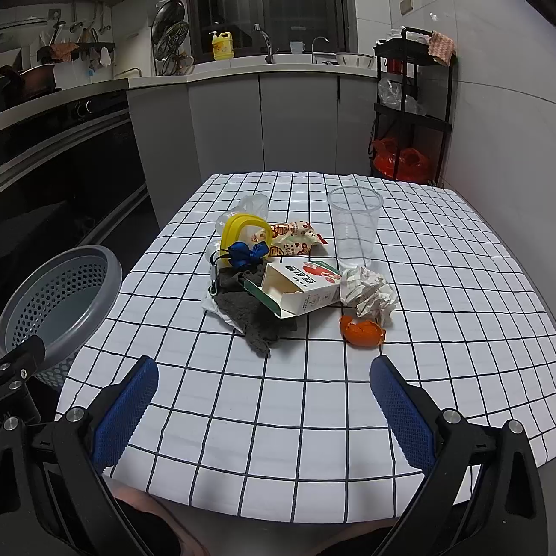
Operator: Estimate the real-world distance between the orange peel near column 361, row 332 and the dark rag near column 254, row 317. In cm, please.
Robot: 10.9
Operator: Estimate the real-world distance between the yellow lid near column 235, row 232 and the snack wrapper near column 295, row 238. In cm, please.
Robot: 9.7
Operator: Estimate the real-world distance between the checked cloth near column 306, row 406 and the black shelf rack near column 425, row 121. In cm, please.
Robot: 94.2
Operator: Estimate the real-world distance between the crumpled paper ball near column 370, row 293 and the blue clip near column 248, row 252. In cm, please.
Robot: 14.2
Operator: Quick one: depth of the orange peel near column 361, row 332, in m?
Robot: 0.246
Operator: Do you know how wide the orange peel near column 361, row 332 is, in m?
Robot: 0.027
